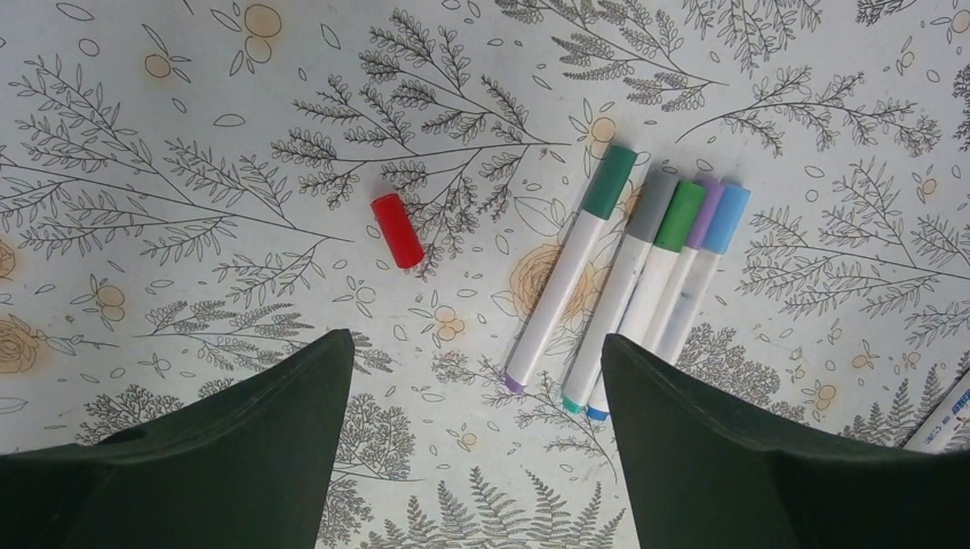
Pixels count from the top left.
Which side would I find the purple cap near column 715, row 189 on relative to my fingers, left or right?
right

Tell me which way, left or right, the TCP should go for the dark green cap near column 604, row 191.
right

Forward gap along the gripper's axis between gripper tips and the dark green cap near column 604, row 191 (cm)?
8.2 centimeters

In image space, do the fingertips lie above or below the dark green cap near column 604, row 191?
below

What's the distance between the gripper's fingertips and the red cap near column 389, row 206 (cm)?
8.2 centimeters

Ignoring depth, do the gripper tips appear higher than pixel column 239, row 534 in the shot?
yes

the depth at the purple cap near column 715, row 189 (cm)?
21.4 centimeters

